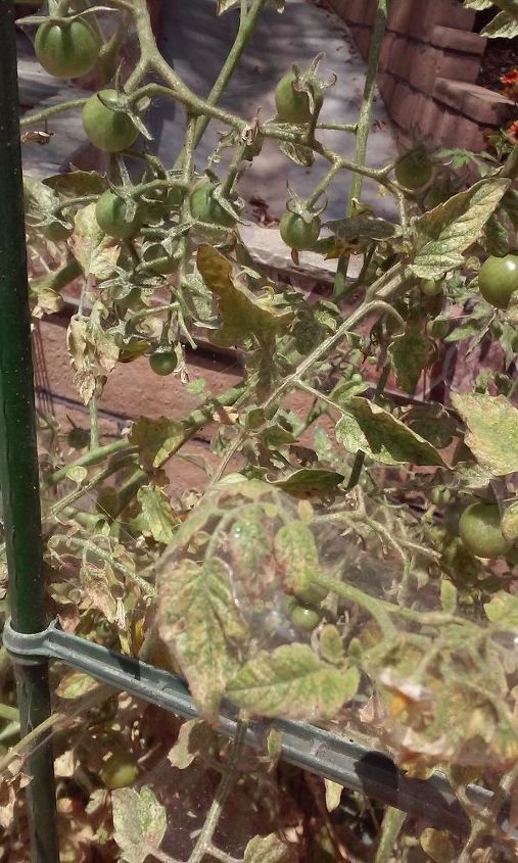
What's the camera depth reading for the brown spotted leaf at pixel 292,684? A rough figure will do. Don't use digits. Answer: Four hundred eight millimetres
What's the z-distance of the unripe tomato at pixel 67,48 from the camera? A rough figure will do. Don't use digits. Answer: Five hundred thirteen millimetres
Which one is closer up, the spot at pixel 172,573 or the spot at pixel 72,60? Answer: The spot at pixel 172,573
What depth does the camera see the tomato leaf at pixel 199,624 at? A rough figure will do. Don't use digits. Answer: Four hundred twelve millimetres
